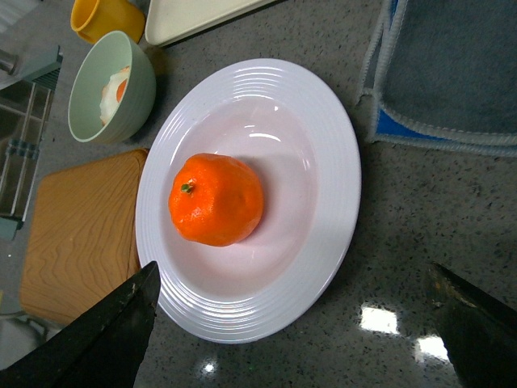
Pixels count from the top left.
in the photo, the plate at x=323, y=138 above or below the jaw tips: above
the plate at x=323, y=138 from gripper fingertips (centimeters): 13
